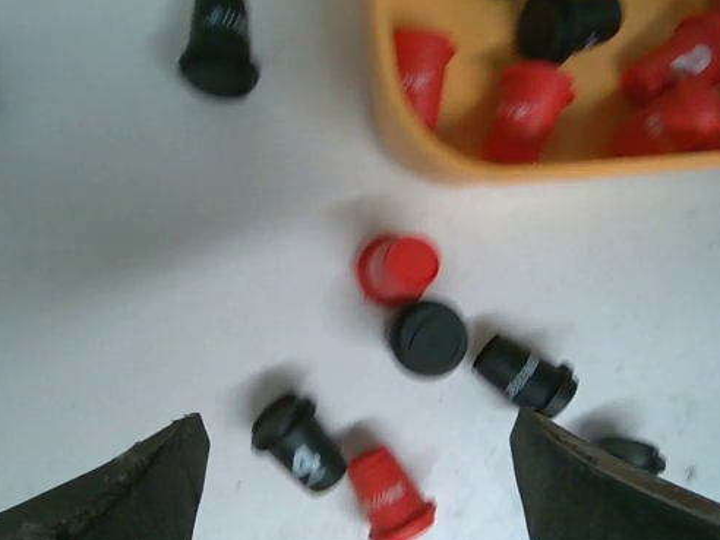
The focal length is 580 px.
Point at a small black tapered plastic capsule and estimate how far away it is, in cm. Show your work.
Pixel: (286, 429)
Endpoints: (263, 409), (344, 471)
Apparent size = √((344 - 263)² + (471 - 409)²) = 102 px
Physical size ≈ 4.7 cm
Distance = focal length × physical size / apparent size = 580 × 4.7 / 102 = 26.7 cm
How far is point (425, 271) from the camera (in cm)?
25.0
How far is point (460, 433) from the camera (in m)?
0.30
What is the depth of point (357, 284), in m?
0.29
